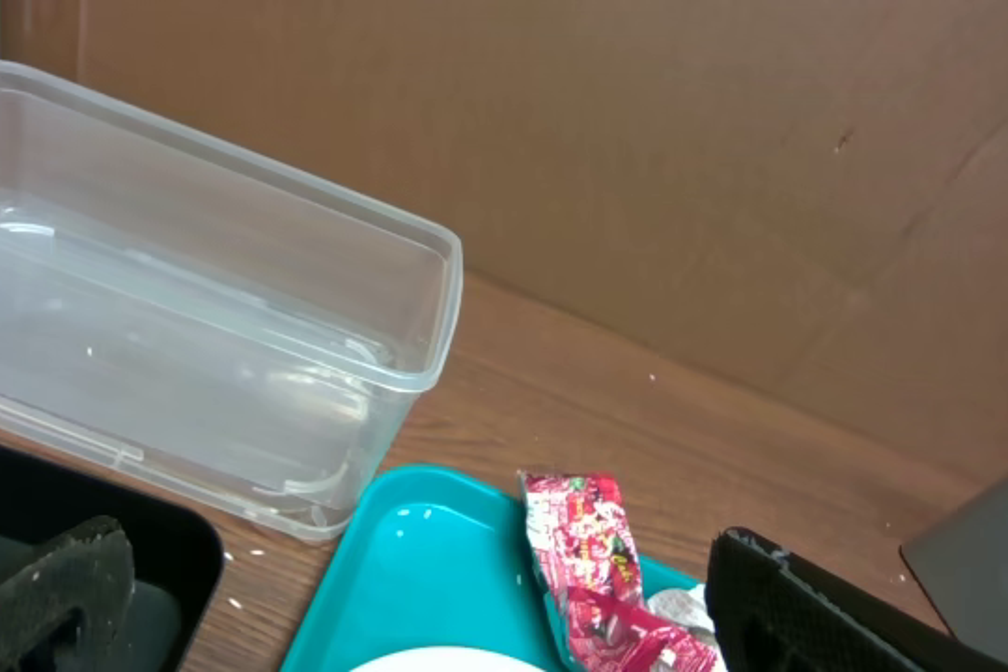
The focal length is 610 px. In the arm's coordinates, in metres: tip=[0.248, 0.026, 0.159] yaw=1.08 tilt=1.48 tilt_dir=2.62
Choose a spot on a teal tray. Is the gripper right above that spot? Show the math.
Teal tray: at (430, 585)
Where the gripper would land: below the picture
Offset right in the picture ~ 0.067 m
Offset up in the picture ~ 0.123 m
Picture right, in the arm's axes = (cos(yaw), sin(yaw)) = (cos(1.08), sin(1.08)) = (0.471, 0.882)
Picture up, in the arm's axes = (-sin(yaw), cos(yaw)) = (-0.882, 0.471)
Move = offset right * picture right + offset up * picture up = 0.067 * (0.471, 0.882) + 0.123 * (-0.882, 0.471) = (-0.077, 0.117) m
Target = tip + move = (0.248, 0.026) + (-0.077, 0.117) = (0.171, 0.143) m
Distance to move = sqrt((-0.077)**2 + 0.117**2) = 0.140 m
Lined up (within 0.02 m)? 0.140 >= 0.02, so no
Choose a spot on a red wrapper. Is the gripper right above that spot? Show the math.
Red wrapper: at (620, 641)
Where the gripper would land: below the picture
Offset right in the picture ~ 0.146 m
Offset up in the picture ~ 0.095 m
Picture right, in the arm's axes = (cos(yaw), sin(yaw)) = (cos(1.08), sin(1.08)) = (0.471, 0.882)
Picture up, in the arm's axes = (-sin(yaw), cos(yaw)) = (-0.882, 0.471)
Move = offset right * picture right + offset up * picture up = 0.146 * (0.471, 0.882) + 0.095 * (-0.882, 0.471) = (-0.015, 0.174) m
Target = tip + move = (0.248, 0.026) + (-0.015, 0.174) = (0.233, 0.200) m
Distance to move = sqrt((-0.015)**2 + 0.174**2) = 0.175 m
Lined up (within 0.02 m)? 0.175 >= 0.02, so no
